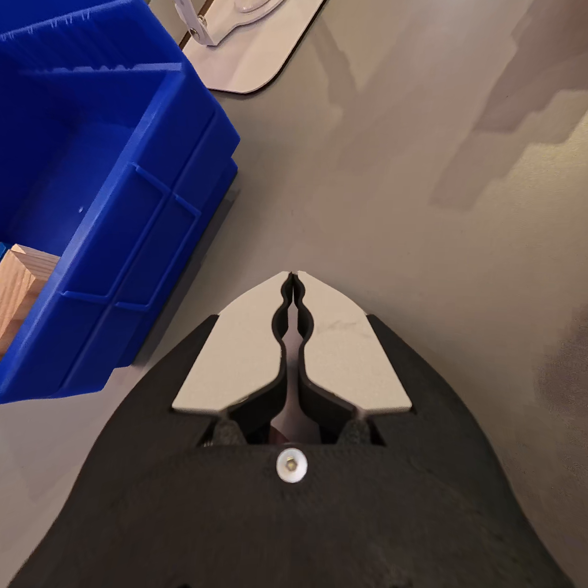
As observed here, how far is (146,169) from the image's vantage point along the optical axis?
5.38 inches

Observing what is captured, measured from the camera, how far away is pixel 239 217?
19.6 centimetres

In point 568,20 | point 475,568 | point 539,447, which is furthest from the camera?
point 568,20

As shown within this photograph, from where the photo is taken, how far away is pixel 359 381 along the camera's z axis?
0.229 feet

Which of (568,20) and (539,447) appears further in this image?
(568,20)

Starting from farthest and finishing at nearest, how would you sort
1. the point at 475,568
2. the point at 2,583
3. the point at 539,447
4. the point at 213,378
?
the point at 2,583 > the point at 539,447 > the point at 213,378 > the point at 475,568

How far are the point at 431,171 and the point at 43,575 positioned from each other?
198 mm

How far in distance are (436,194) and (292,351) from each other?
0.123m

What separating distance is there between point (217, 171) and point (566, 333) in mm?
210

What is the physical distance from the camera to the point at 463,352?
117 millimetres

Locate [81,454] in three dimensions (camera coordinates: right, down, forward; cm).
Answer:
(-17.0, 12.8, 19.7)

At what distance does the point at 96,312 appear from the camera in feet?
0.474

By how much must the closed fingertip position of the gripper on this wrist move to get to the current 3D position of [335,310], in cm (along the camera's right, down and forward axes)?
(1.6, 1.7, -4.5)

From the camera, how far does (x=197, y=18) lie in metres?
0.237

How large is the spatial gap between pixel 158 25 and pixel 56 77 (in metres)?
0.188

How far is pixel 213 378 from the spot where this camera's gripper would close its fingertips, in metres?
0.083

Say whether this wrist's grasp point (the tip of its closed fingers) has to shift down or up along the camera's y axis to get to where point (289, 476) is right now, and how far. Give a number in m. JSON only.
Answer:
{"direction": "down", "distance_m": 0.049}

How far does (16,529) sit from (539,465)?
1.205 feet

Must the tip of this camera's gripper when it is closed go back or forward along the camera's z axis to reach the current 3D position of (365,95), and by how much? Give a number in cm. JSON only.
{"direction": "forward", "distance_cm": 3.4}

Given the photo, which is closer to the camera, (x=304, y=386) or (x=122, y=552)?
(x=122, y=552)

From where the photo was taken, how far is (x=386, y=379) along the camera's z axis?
71 mm

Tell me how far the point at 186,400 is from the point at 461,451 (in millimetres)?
67

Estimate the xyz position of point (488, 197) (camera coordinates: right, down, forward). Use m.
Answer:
(0.102, -0.051, 0.129)

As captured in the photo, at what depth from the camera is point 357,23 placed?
0.647ft

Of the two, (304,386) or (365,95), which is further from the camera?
(365,95)

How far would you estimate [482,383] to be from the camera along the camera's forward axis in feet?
0.365

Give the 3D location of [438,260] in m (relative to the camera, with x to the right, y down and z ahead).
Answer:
(0.077, -0.018, 0.131)
